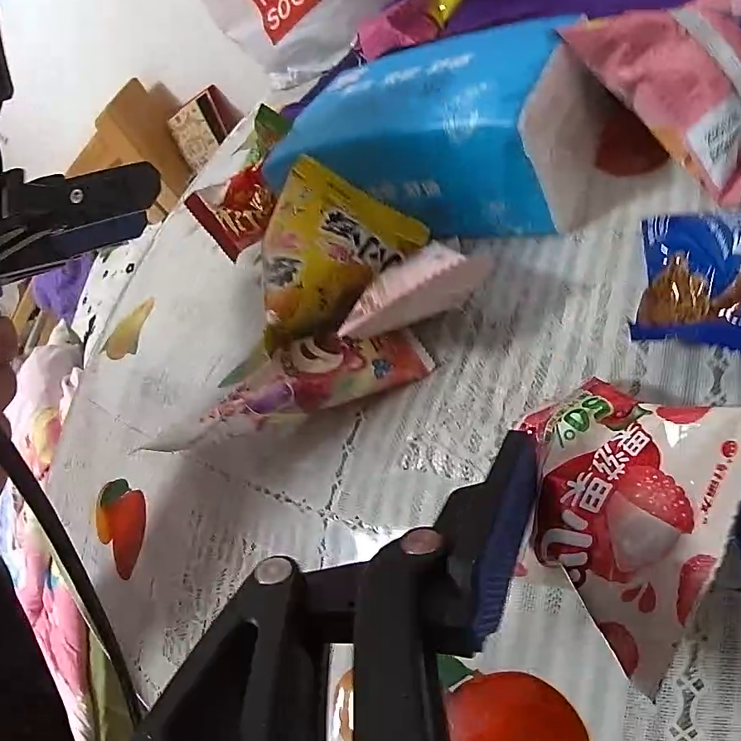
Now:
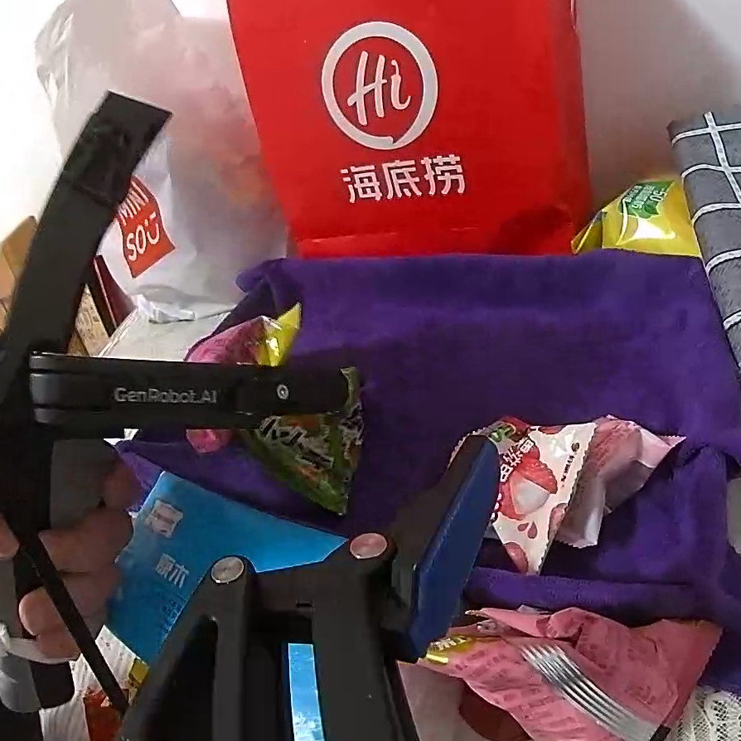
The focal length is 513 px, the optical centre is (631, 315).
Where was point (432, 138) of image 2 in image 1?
out of view
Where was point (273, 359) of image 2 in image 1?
[436, 13]
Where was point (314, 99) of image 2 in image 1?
out of view
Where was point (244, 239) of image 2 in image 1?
out of view
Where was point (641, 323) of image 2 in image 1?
out of view
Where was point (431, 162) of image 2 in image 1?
out of view
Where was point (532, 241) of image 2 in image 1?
out of view
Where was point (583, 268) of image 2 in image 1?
out of view
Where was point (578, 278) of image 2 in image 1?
out of view
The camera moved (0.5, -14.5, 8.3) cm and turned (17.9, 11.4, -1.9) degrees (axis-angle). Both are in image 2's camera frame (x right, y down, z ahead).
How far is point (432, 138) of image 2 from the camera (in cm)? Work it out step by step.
In image 1: out of view, so can't triangulate
Estimated depth ≈ 28.1 cm
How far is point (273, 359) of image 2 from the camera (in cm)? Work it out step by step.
In image 1: (436, 13)
Lens distortion: too large to triangulate
Estimated depth ≈ 23.1 cm
